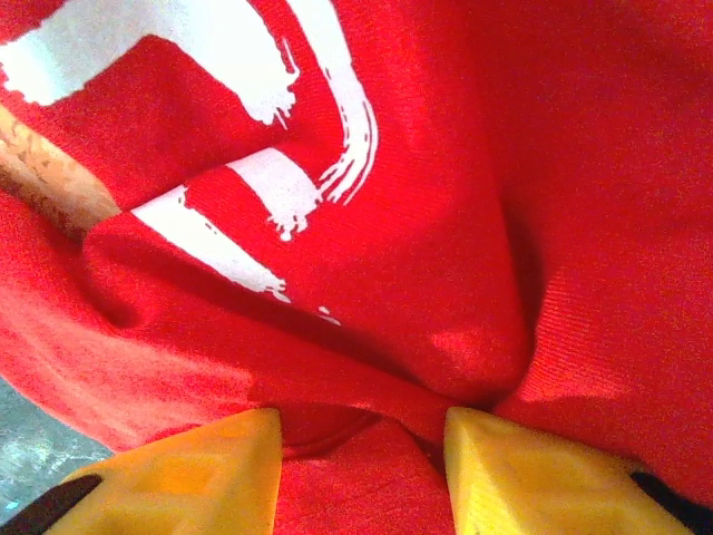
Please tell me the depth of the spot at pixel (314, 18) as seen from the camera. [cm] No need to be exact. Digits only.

6

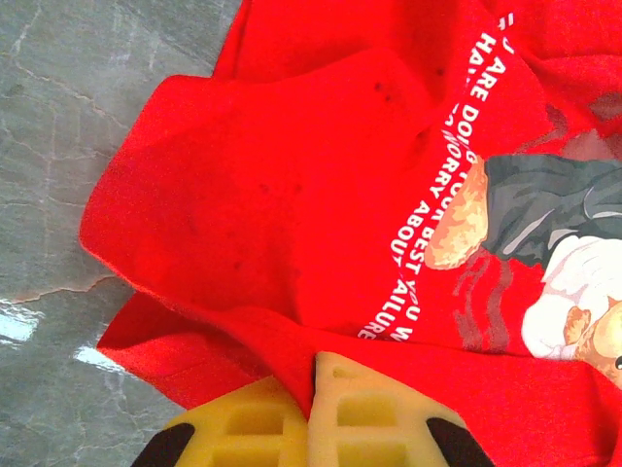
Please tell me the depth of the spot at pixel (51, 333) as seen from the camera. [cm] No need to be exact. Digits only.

14

